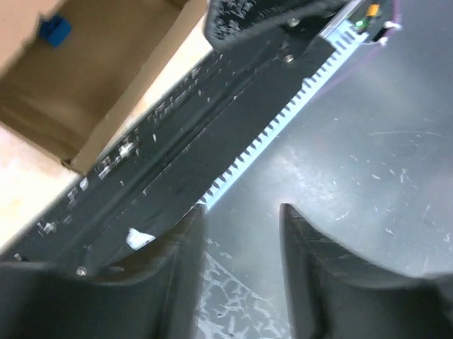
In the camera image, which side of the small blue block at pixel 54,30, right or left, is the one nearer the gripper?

right

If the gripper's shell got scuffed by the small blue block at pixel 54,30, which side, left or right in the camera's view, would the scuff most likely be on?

left

